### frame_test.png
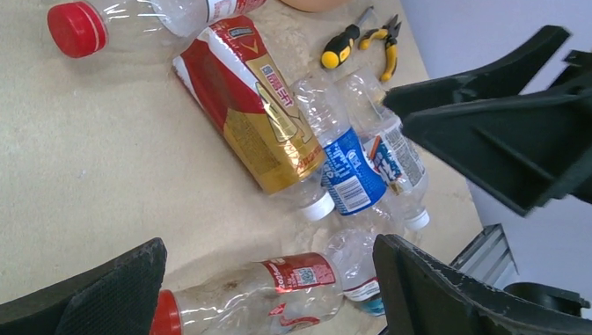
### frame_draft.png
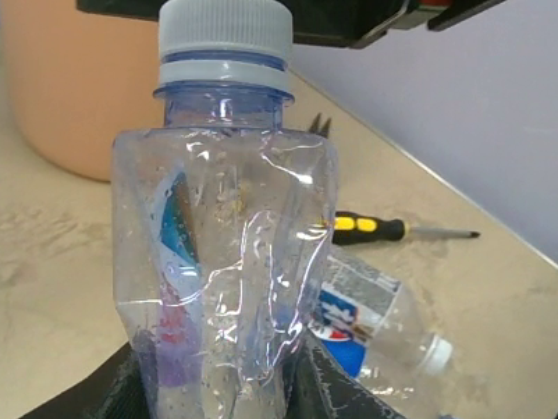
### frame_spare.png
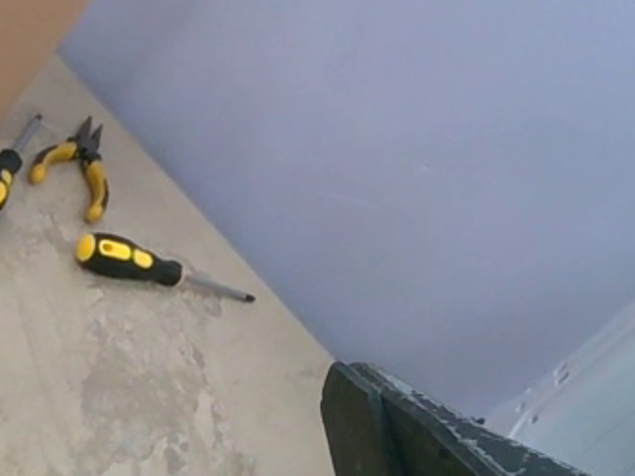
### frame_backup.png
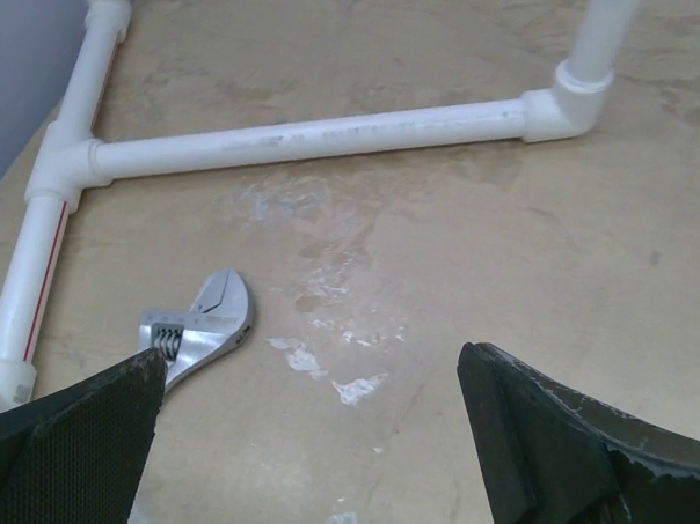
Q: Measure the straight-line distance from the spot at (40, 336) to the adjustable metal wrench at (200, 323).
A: 4.6in.
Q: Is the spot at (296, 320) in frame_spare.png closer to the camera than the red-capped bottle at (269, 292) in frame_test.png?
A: No.
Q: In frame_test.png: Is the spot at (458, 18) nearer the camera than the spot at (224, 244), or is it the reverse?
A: The spot at (224, 244).
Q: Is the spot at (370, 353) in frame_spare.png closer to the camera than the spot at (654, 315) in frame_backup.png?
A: No.
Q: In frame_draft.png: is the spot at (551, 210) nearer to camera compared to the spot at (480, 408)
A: No.
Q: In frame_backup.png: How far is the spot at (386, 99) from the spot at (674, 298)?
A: 9.3in.
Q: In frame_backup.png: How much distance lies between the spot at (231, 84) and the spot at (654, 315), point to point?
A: 13.8in.
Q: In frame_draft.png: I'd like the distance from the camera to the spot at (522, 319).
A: 22.6in.
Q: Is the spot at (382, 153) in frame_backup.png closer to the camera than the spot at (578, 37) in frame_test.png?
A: Yes.
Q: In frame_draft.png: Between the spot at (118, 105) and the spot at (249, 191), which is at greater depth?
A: The spot at (118, 105).
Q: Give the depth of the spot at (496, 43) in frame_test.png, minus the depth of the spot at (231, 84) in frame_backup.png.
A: 9.0in.
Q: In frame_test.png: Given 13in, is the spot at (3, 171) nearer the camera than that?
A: Yes.
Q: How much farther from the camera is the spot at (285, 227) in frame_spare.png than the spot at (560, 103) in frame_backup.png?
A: 20.6in.
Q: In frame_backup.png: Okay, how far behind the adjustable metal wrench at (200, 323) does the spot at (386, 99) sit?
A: 3.6in.
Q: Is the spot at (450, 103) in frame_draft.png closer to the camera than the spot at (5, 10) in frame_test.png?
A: No.
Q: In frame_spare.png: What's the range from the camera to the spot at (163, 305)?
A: 25.5in.
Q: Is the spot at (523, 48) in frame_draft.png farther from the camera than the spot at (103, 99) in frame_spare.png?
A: No.
